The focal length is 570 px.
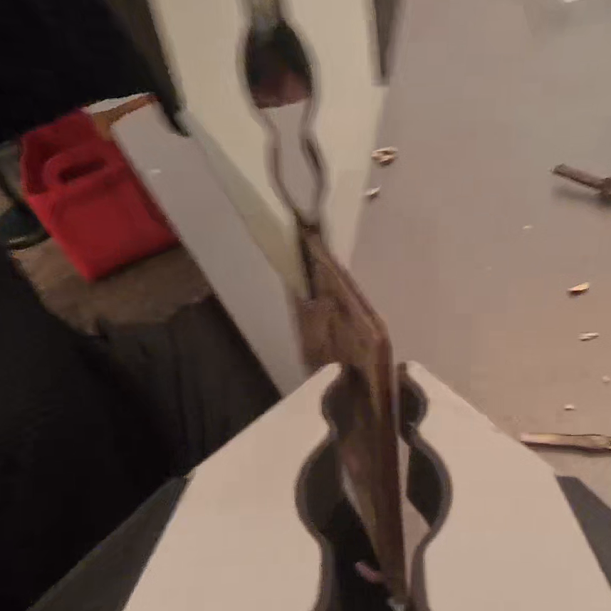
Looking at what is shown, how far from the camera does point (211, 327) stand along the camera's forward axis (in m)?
0.409

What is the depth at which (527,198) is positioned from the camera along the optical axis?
406mm

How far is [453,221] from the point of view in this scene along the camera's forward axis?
41.1 centimetres

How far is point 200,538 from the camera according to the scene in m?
0.080

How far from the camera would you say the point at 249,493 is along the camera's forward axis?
8.8 cm

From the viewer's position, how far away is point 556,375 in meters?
0.295

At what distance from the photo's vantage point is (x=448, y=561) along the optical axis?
7.1 centimetres

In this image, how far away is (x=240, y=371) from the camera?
0.370m

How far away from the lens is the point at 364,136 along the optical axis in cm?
18.9
